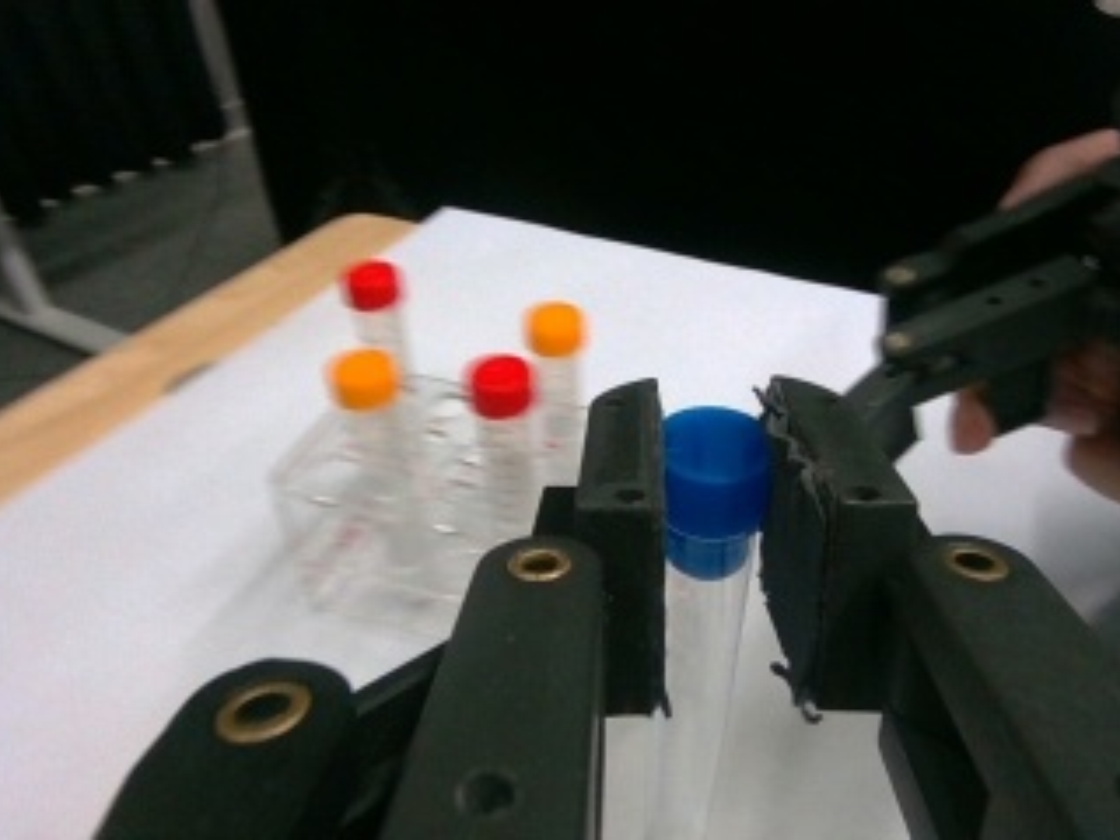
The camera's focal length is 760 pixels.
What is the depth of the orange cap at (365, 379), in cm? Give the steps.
True span ~ 2.0 cm
Endpoints: (330, 379), (397, 379)
Span in pixels = 397 - 330 = 67 px
Depth = focal length * true span / span in pixels = 760 * 2.0 / 67 = 22.7 cm
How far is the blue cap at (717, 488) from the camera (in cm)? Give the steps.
True span ~ 2.1 cm
Endpoints: (714, 407), (721, 574)
Span in pixels = sqrt((721 - 714)**2 + (574 - 407)**2) = 167 px
Depth = focal length * true span / span in pixels = 760 * 2.1 / 167 = 9.6 cm
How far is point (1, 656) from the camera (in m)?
0.290
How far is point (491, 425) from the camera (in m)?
0.232
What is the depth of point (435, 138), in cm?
133.0
